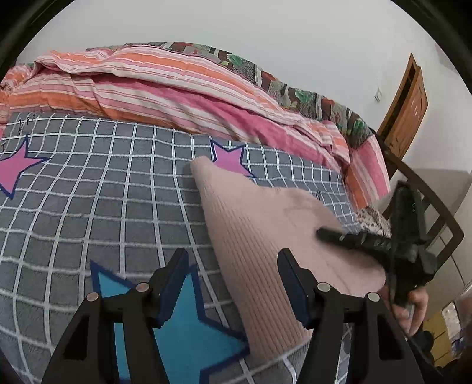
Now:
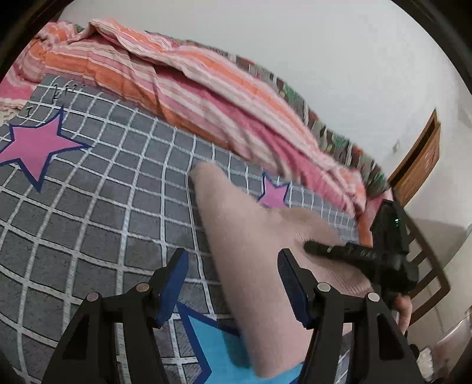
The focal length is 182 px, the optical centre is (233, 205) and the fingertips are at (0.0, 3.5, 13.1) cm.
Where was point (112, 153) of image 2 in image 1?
[66, 158]
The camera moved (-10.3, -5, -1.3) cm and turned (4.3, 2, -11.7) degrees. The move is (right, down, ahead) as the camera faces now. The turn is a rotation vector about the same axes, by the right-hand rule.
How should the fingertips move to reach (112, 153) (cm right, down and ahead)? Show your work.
Same point in image 1: (66, 158)
Lens distortion: too large to triangulate
Depth by eye ≈ 22.4 cm
Right of the camera ≈ -18.4 cm
Down from the camera ≈ -7.8 cm
Offset = (right, down, depth) - fingertips = (-18.4, -7.8, 22.4) - (0.0, 3.5, 13.1) = (-18.4, -11.3, 9.3) cm
Between the fingers? no
